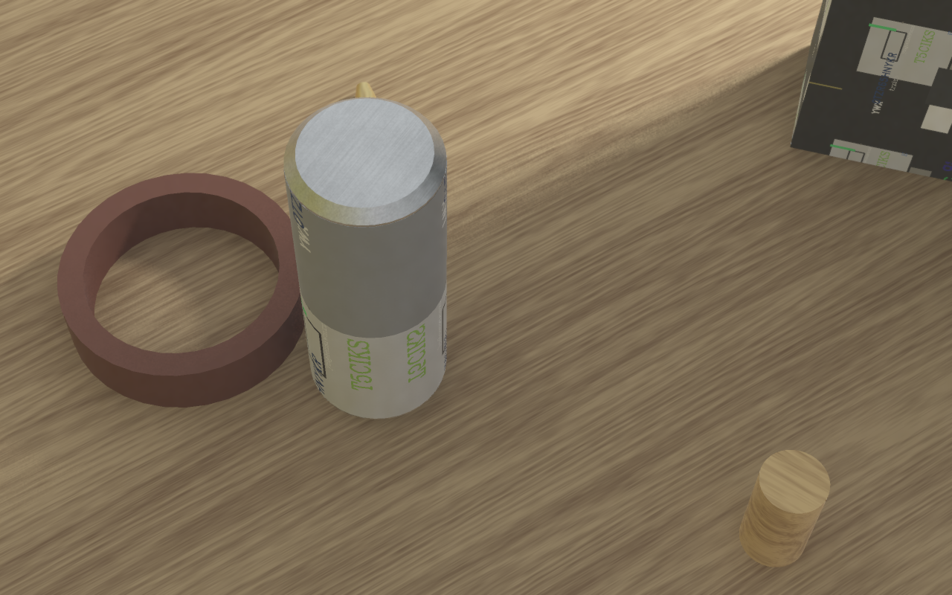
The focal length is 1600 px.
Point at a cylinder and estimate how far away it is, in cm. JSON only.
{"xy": [784, 508], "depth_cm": 54.7}
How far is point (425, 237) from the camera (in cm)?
52.5
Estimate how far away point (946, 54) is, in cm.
62.3
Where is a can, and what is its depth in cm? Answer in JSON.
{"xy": [371, 253], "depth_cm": 51.7}
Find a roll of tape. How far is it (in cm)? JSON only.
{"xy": [153, 218], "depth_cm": 65.1}
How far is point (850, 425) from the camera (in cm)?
61.6
